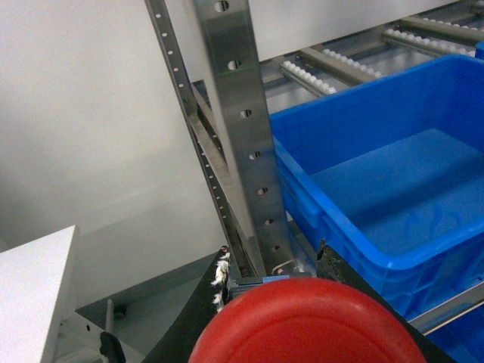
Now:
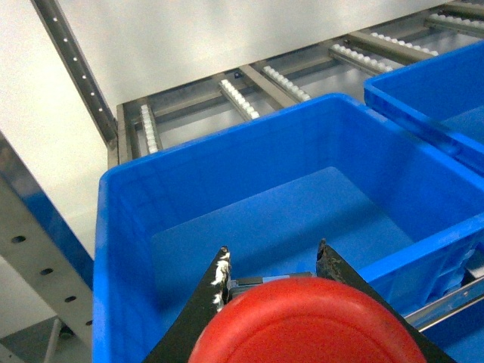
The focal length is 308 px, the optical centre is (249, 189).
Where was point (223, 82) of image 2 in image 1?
[286, 63]
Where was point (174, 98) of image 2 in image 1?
hidden
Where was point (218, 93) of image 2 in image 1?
[279, 75]
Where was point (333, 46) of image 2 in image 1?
[387, 31]
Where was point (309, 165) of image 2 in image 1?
[416, 125]
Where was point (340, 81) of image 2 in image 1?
[388, 65]
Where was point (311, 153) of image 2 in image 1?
[421, 114]
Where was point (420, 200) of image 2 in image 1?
out of view
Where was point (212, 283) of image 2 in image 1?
on the gripper
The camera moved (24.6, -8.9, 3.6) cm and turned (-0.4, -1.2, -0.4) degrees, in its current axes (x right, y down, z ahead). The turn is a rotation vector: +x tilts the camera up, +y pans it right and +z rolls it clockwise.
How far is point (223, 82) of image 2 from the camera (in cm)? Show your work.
Same point in image 1: (286, 63)
Lens distortion: small
Corrected for the turn = (286, 63) rotated by (0.4, 1.2, 0.4) degrees = (294, 60)
Shift in x = 294 - 223 = 71 px
Pixels from centre = 294 - 249 = 45 px
Depth = (focal length * move right - pixels from centre * move ahead) / shift = (308 * 24.6 - 45 * 3.6) / 71 = (7576.8 - 162) / 71 = 7414.8 / 71 = 104.4 cm
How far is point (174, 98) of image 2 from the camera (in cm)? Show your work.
Same point in image 1: hidden, so can't triangulate
Depth ≈ 103.3 cm
